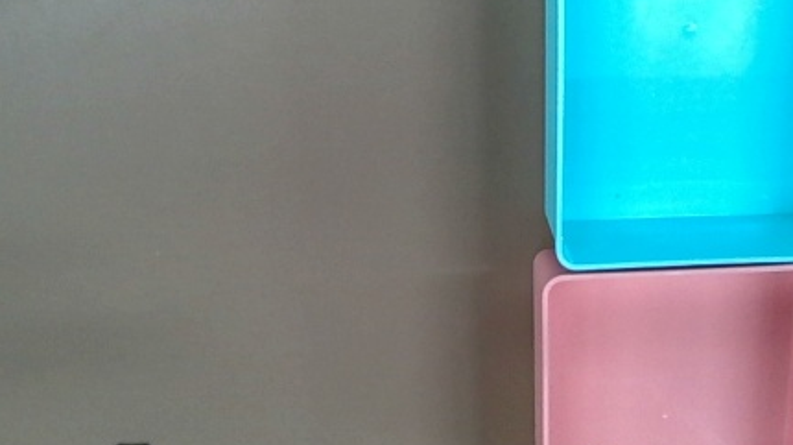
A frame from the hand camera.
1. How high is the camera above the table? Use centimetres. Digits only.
56.3
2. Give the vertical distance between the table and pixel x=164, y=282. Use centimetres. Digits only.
0.0
